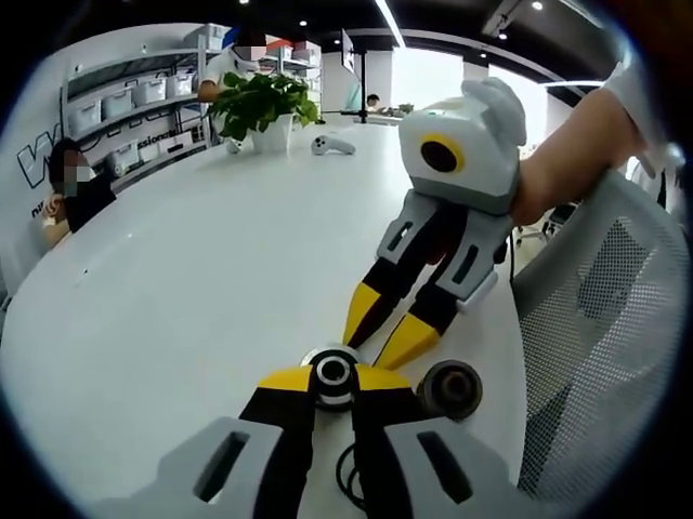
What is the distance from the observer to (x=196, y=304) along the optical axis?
0.18 m

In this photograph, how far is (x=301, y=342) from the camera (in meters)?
0.16

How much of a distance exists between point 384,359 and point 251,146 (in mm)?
980

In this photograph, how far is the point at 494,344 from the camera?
0.15 metres

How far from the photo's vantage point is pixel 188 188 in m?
0.45

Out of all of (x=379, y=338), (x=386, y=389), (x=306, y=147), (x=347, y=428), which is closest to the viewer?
(x=386, y=389)

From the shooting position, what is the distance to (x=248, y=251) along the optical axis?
0.808ft

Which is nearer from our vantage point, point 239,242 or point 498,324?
point 498,324

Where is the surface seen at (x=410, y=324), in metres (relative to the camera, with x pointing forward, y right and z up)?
(0.127, 0.039, -0.036)

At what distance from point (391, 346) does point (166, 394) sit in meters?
0.17

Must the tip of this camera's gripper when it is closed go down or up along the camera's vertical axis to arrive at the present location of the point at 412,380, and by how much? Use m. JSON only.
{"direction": "down", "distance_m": 0.020}

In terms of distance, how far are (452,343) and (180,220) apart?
0.42 meters

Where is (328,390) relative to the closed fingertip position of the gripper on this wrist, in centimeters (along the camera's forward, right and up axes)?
(0.3, -1.2, -1.6)

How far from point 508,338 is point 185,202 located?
552 mm

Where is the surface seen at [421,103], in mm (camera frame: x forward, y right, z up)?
(3859, 1697, 3468)

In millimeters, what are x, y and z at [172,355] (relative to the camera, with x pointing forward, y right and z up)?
(137, -139, -75)

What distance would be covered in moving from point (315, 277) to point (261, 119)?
607 mm

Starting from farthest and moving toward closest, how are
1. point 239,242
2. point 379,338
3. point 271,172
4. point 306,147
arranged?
point 306,147
point 271,172
point 239,242
point 379,338

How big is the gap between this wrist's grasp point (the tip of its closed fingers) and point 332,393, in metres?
0.02

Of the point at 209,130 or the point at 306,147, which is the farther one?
the point at 209,130

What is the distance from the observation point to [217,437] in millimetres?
44

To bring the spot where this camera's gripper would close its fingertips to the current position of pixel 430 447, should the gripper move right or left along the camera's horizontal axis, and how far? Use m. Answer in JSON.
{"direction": "right", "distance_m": 0.022}

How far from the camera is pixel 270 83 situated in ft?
1.69

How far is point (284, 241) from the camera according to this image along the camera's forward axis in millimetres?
260

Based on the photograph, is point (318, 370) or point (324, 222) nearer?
point (318, 370)

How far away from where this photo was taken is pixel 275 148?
67.1cm

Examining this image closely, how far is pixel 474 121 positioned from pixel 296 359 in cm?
17.9
